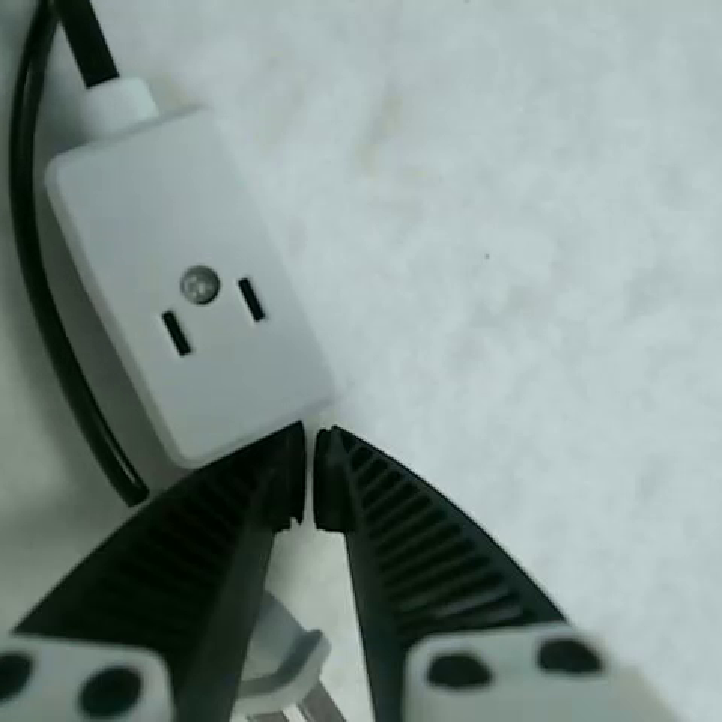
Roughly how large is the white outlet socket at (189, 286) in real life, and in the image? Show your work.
Physical span ≈ 5.2 cm
Endpoints: (118, 135), (261, 436)
Span in the image = √((261 − 118)² + (436 − 135)²) = 333 px
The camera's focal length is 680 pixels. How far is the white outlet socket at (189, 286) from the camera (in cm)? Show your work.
Depth = focal length × physical span ÷ span in the image = 680 × 5.2 ÷ 333 = 10.6 cm
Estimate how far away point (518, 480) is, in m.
0.134
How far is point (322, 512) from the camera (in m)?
0.119
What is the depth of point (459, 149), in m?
0.131
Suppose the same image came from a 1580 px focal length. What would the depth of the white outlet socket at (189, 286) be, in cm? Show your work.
Depth = focal length × physical span ÷ span in the image = 1580 × 5.2 ÷ 333 = 24.7 cm
